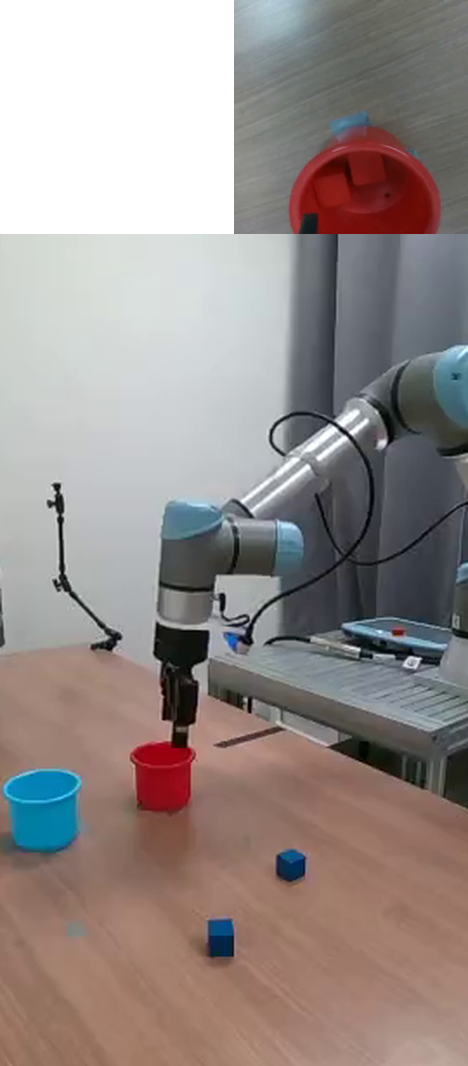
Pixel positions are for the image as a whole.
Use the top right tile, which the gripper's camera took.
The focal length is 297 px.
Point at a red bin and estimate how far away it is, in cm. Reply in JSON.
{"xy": [366, 195], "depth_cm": 26.0}
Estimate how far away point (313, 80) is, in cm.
24.7
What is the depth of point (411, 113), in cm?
24.8
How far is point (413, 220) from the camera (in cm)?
21.9
